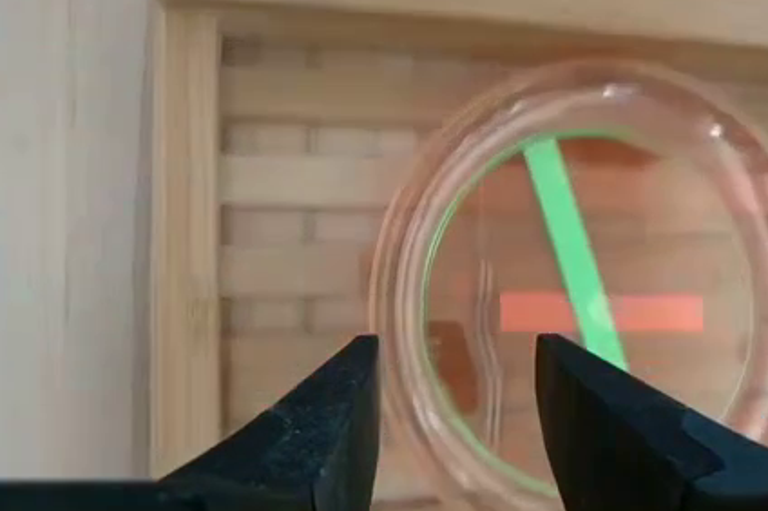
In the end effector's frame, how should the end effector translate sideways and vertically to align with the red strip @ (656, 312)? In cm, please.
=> 7.3 cm to the right, 3.3 cm down.
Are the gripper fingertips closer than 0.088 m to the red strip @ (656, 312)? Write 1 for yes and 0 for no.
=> 0
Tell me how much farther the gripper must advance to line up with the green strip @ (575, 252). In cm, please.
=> 8.7 cm.
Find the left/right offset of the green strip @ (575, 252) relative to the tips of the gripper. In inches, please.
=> 1.7 in to the right.
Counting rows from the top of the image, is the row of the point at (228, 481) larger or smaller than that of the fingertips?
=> Larger.
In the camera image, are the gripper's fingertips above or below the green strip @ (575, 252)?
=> Below.
